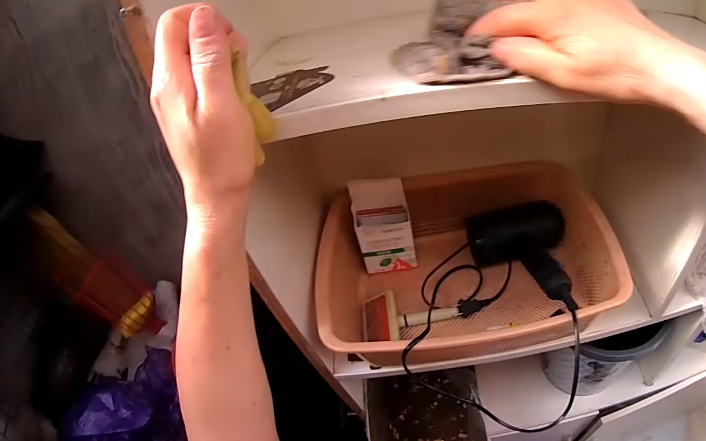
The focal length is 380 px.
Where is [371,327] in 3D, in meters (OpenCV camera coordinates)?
(0.022, 0.146, 0.505)

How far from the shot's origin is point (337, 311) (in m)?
0.465

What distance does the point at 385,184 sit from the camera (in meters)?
0.532

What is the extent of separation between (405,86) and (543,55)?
8.9cm

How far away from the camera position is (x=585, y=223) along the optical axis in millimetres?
459

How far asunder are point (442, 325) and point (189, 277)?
36.2cm

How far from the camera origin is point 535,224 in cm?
51.2

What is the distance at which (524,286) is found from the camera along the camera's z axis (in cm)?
50.3

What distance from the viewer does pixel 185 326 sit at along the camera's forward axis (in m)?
0.246

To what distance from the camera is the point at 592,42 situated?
157 millimetres

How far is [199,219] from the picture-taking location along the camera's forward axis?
0.218 m

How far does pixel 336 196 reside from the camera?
0.553m

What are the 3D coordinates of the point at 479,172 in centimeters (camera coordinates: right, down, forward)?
(18.7, -7.2, 54.2)

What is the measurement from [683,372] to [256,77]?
99.8cm

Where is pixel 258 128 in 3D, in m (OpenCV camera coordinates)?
(-0.060, -0.055, 0.224)
